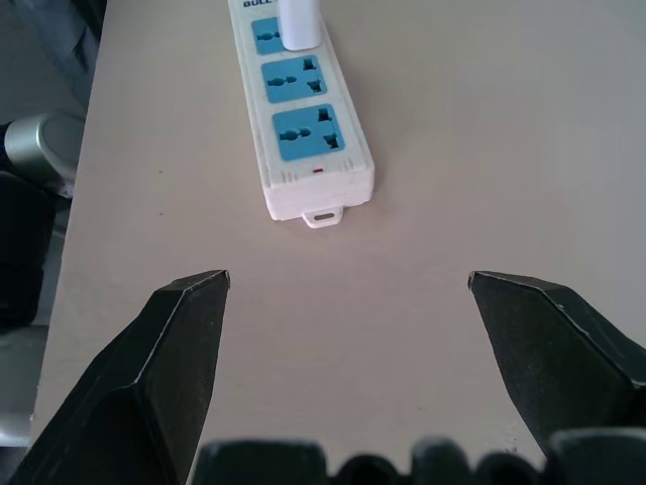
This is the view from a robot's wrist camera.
measured depth of the point at (155, 424) (cm) = 6.1
measured depth of the point at (361, 378) (cm) = 19.1
measured depth of the point at (139, 171) (cm) = 24.5
